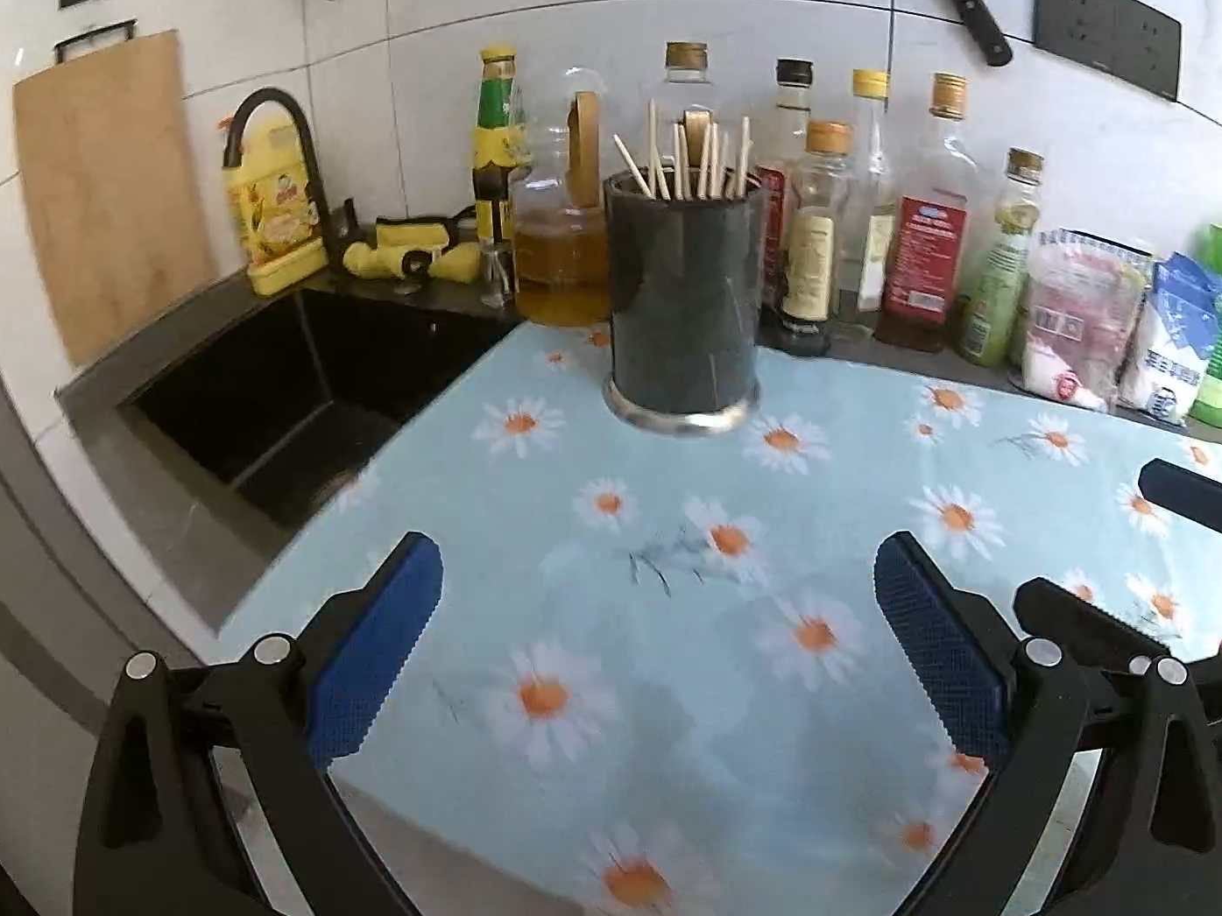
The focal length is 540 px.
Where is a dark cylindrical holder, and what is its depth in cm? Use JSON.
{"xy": [683, 260], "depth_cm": 30.8}
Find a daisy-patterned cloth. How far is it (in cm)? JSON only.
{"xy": [659, 699], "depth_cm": 21.3}
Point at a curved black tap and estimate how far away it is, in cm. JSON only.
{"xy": [264, 95], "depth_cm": 41.2}
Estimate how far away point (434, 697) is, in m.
0.206
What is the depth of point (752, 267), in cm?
32.7
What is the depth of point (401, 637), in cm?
8.6
